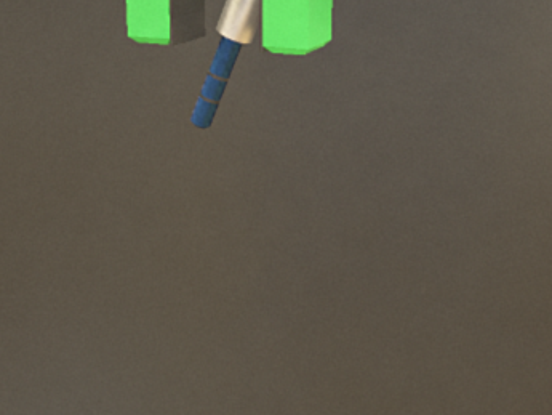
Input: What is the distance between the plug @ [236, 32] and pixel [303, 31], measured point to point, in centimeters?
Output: 2.3 cm
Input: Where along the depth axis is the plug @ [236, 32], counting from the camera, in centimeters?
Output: 26.2 cm
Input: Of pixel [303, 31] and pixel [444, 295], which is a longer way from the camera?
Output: Pixel [444, 295]
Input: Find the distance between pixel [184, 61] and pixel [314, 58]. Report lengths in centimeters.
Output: 6.3 cm
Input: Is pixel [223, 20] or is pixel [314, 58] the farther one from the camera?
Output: Pixel [314, 58]
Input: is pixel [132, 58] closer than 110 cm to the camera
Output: Yes
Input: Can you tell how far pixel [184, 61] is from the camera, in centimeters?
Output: 44.9 cm
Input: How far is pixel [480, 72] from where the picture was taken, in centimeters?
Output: 42.7 cm
